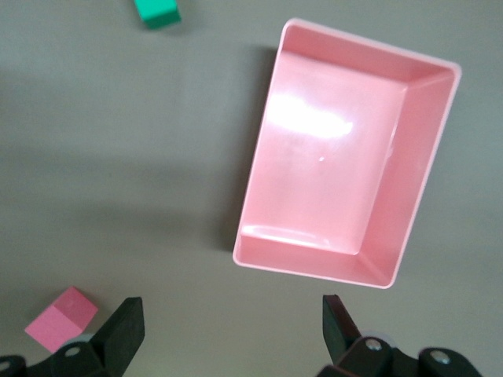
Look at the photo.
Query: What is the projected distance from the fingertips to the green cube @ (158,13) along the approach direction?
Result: 0.263 m more.
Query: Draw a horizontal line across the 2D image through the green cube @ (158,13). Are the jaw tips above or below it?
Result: The jaw tips appear below the green cube @ (158,13) in the 2D image.
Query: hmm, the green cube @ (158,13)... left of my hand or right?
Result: Left for the green cube @ (158,13).
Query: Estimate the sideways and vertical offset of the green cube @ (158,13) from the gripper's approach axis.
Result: You'd move 0.111 m to the left and 0.261 m up.
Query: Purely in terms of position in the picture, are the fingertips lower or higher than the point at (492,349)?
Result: The fingertips are higher in the picture.
